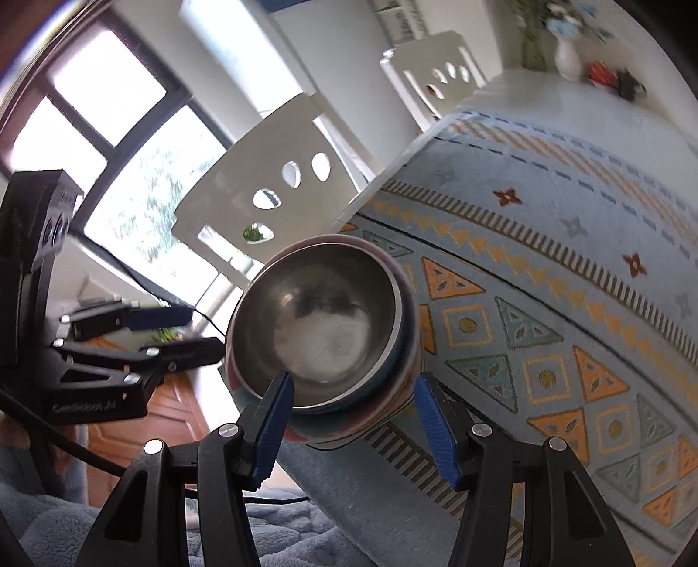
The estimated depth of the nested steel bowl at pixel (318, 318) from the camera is 193 millimeters.
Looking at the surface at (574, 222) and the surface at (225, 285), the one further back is the surface at (225, 285).
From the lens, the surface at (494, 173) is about 313 millimeters away.
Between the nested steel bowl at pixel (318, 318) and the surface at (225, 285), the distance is 1737 millimeters.
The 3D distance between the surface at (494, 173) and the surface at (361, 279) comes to 297 millimeters.
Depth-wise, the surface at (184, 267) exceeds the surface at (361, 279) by 1353 millimeters.
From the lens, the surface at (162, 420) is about 1045 millimeters away.
